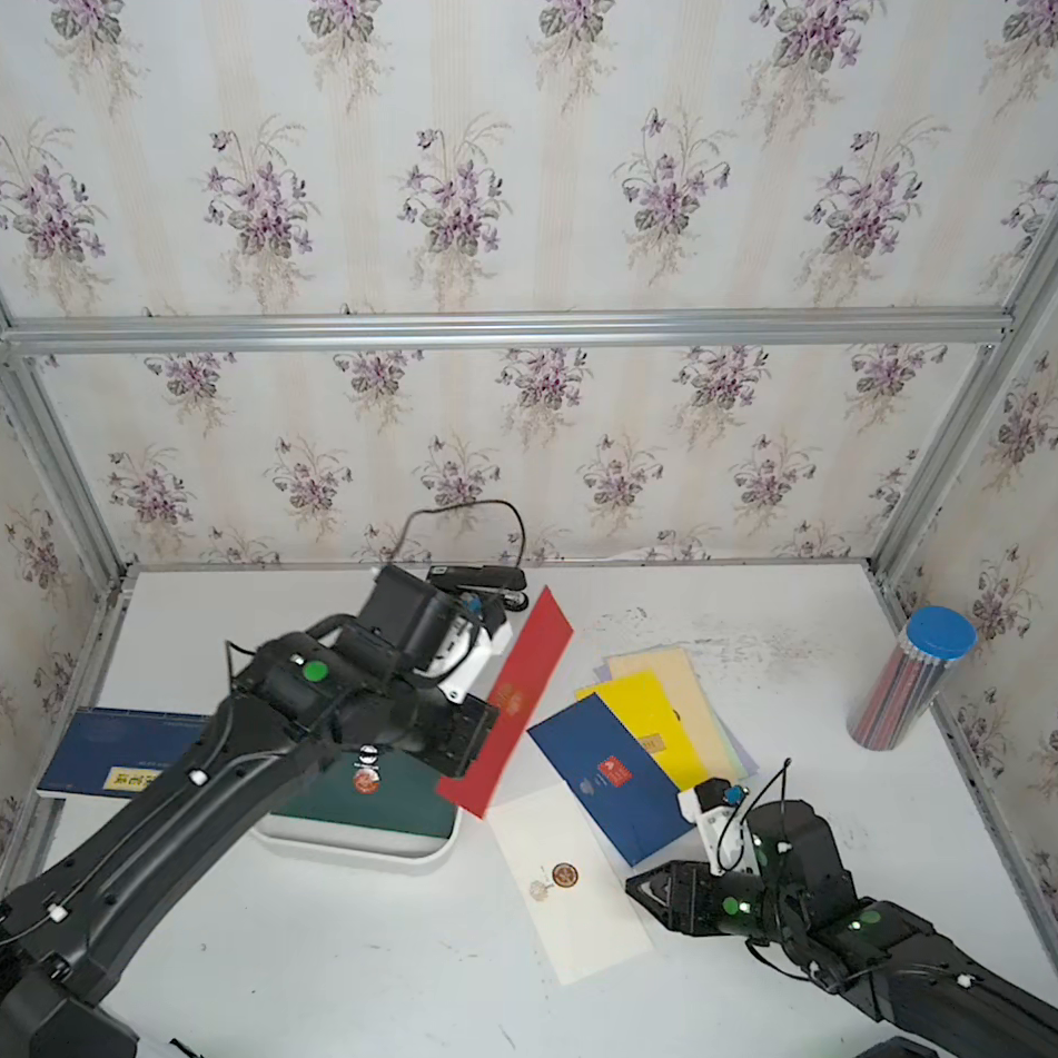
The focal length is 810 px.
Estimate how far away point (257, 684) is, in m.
0.510
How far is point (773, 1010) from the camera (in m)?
0.832
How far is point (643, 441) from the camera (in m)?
1.122
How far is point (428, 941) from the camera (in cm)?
87.4
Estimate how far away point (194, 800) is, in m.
0.458
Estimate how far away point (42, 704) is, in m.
1.095
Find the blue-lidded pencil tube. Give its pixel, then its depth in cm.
(893, 696), 95.3 cm
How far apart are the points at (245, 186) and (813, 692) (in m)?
0.926
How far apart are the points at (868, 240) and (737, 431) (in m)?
0.268
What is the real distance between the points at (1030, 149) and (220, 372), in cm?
93.7
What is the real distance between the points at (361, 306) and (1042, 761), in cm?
97.4
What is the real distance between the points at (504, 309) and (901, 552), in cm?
71.0
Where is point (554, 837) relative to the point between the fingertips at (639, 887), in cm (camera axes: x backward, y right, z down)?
-10.1, -7.8, -2.8
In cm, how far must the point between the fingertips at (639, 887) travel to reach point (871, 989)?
27.4
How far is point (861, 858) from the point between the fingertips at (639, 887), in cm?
29.1
